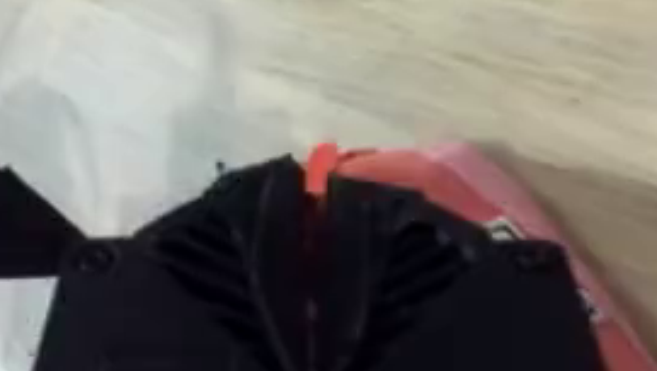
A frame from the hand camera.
How far does the surface at column 66, row 25 lie from the point of view of this shot, in centimetres? -> 41.2 cm.
How far is the surface at column 364, row 107 to the surface at column 510, row 141, in centimetres? -> 5.6 cm.
If I drew a straight line from the surface at column 66, row 25 to the surface at column 621, row 301, how long would it be, in centimetres? -> 28.3 cm.
From the camera's point of view, is the surface at column 364, row 107 more than 60 cm away? Write 1 for yes and 0 for no. -> 0
What's the distance between the surface at column 515, row 76 and the surface at column 355, row 144, in centimetres? -> 6.3 cm.
Give me the depth of the surface at column 621, row 301. Give it in centimetres. -> 24.7 cm.
